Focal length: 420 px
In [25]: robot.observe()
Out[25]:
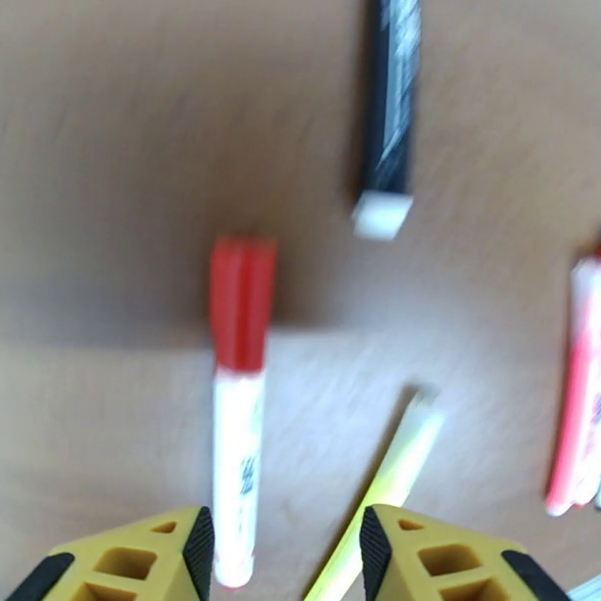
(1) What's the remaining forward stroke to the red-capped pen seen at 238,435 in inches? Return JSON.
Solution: {"value_in": 1.5}
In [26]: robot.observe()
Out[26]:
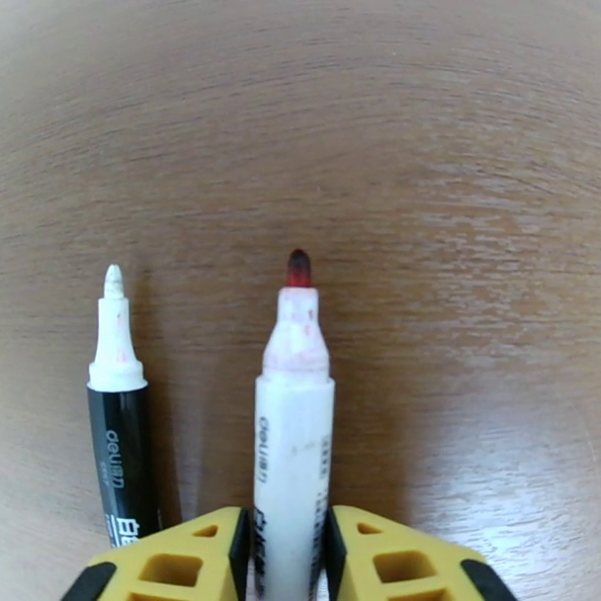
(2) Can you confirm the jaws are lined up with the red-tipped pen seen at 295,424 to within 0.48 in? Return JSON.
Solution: {"value": false}
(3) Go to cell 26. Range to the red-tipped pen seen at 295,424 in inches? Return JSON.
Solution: {"value_in": 3.1}
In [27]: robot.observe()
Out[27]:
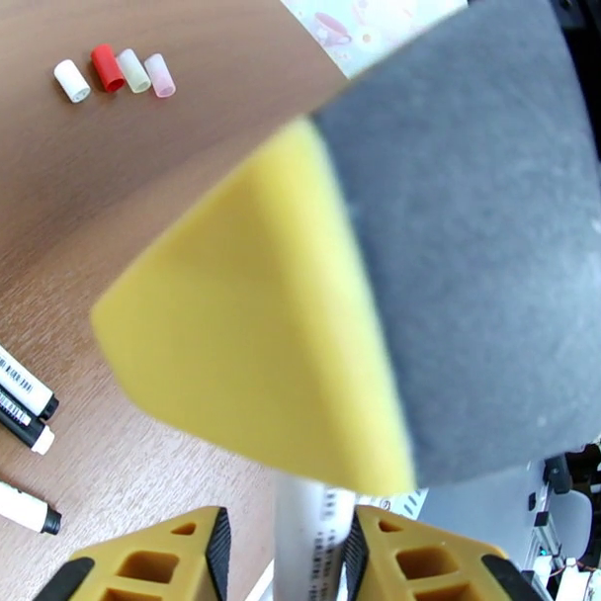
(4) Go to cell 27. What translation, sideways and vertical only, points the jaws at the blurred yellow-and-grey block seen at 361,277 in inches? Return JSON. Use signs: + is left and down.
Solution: {"left_in": -0.1, "down_in": -2.9}
